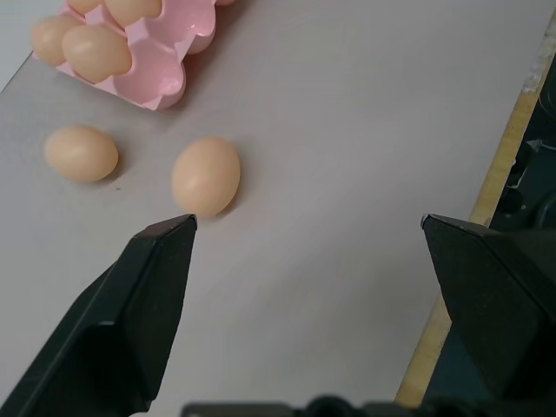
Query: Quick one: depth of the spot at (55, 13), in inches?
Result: Roughly 12.8 in.
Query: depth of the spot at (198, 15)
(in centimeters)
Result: Roughly 24.9 cm.
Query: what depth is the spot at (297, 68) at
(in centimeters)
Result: Roughly 23.7 cm.
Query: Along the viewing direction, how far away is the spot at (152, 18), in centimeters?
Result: Roughly 24.2 cm.
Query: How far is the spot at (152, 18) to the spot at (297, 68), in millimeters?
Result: Roughly 111 mm.
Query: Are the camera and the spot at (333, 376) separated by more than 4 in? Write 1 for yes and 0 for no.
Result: 1
